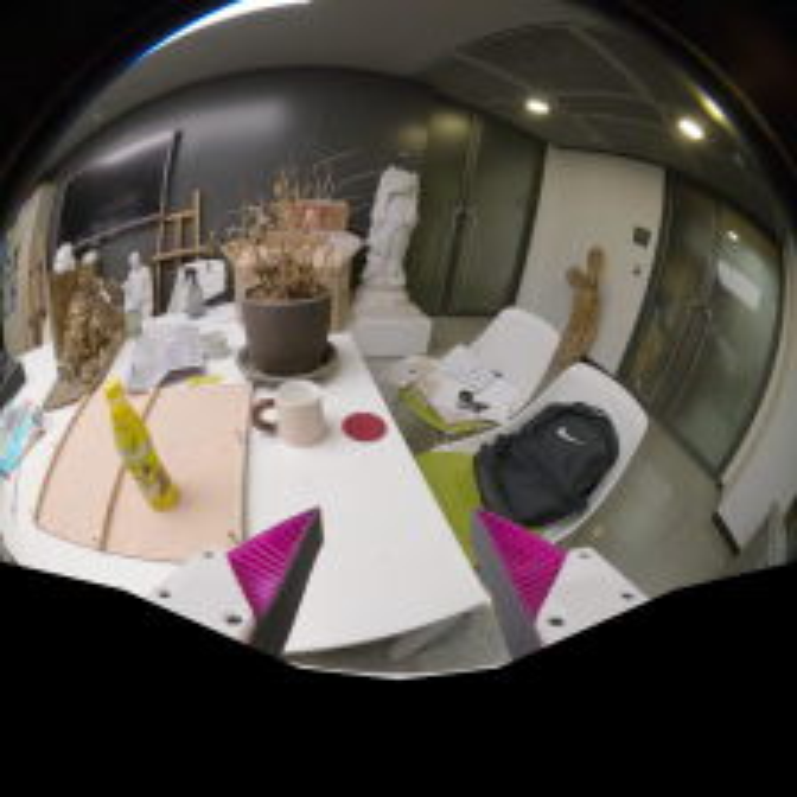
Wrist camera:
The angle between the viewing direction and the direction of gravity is 56 deg.
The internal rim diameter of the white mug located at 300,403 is 76 mm.
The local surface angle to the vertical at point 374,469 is 90 deg.
